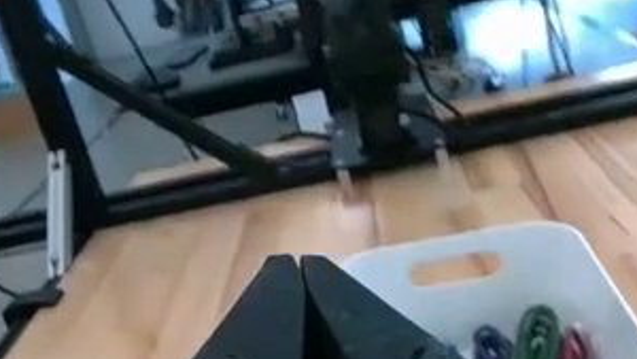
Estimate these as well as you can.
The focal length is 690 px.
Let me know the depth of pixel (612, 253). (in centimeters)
52.5cm
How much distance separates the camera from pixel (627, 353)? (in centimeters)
33.9cm
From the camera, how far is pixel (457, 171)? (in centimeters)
72.7cm
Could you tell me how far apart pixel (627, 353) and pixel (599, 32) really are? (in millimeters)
4029mm
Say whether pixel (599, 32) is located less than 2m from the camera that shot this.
no
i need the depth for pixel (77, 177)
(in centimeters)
78.5cm
